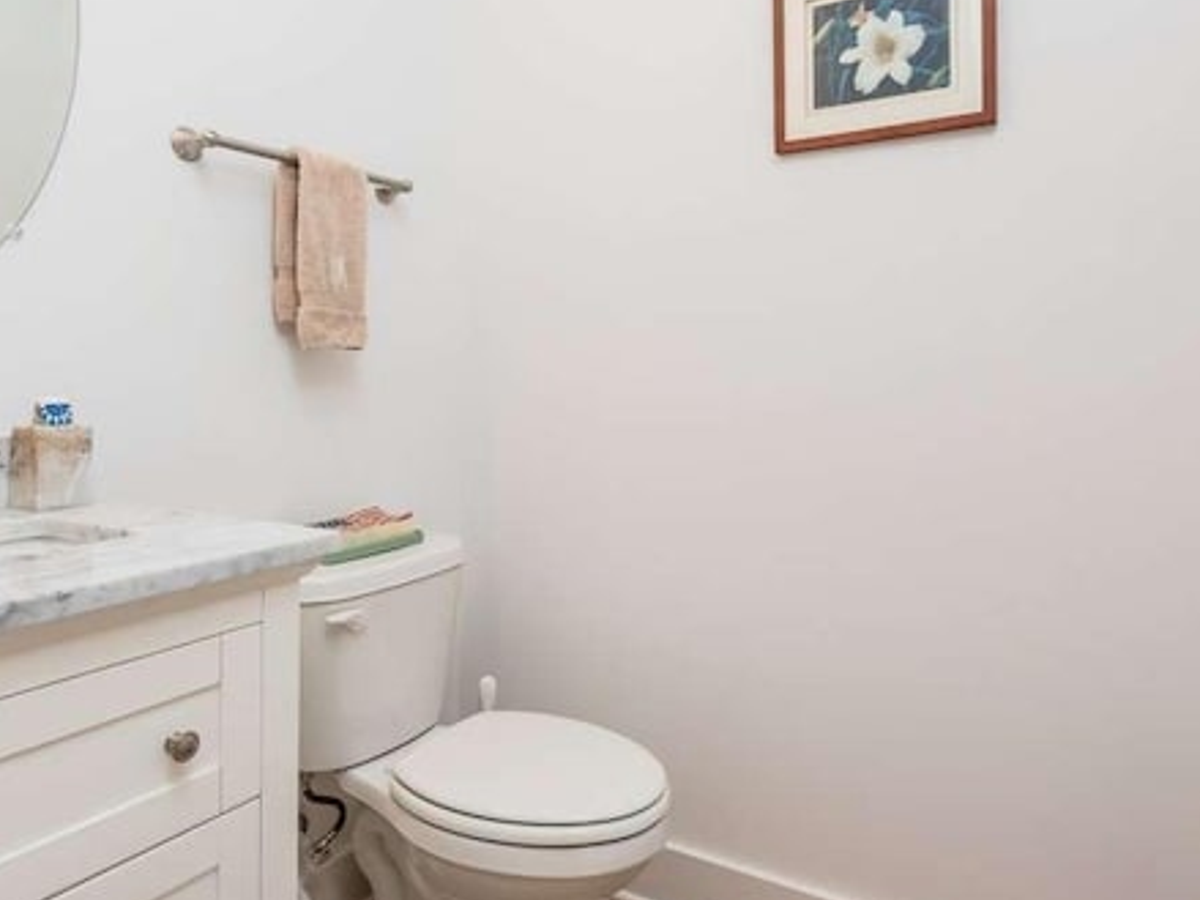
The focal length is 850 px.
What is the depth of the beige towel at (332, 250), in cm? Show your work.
Edge pixels: (335, 157), (329, 349)
Physical size ≈ 35.0 cm
Size in the image = √((335 - 329)² + (349 - 157)²) = 192 px
Depth = focal length · physical size / size in the image = 850 · 35.0 / 192 = 154.9 cm
